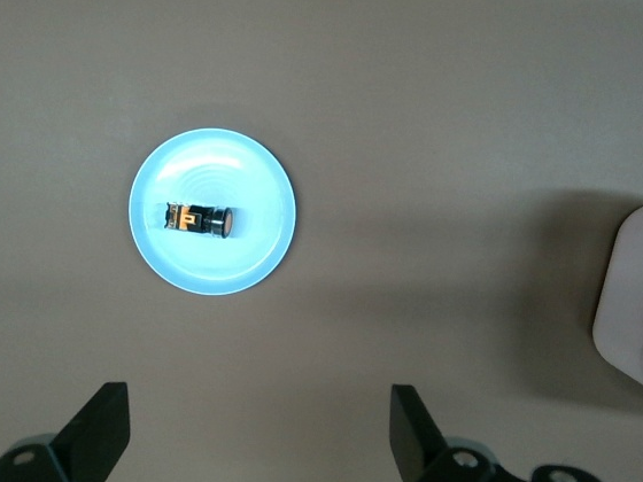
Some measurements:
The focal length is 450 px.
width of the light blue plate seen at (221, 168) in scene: 18.8 centimetres.
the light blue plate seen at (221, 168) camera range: 50.5 centimetres.
